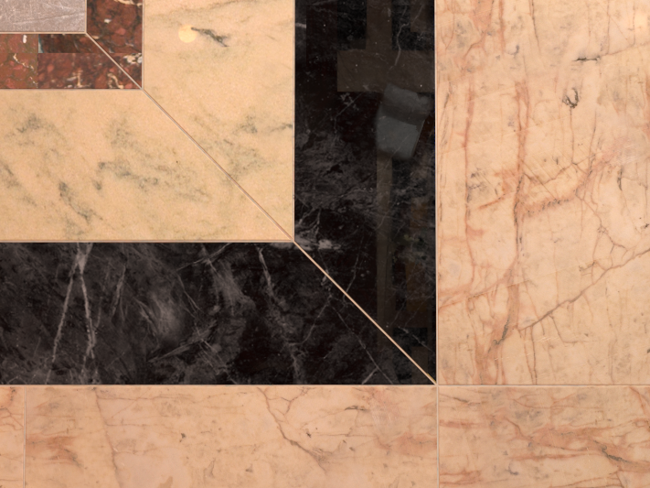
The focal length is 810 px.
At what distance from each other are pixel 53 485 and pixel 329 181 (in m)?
0.65

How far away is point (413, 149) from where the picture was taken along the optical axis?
130 centimetres

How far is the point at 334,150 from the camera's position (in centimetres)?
130

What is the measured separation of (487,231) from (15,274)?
2.49ft

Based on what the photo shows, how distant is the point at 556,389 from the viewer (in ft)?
4.22

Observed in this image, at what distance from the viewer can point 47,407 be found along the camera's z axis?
1299 millimetres

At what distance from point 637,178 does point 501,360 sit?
14.4 inches

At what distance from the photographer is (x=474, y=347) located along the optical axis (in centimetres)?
129

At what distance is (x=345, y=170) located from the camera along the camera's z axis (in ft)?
4.28

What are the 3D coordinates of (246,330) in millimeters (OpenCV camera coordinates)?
(-126, 137, 1298)

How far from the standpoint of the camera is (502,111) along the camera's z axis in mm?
1303

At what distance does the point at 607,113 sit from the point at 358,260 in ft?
1.53

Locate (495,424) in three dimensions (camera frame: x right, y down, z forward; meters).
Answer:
(0.27, 0.29, 1.29)

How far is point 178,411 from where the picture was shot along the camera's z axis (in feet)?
4.25

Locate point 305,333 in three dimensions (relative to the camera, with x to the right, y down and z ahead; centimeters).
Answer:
(-3, 14, 130)

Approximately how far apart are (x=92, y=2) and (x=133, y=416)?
0.67 meters

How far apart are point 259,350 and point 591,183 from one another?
1.96 feet

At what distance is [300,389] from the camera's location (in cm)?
129
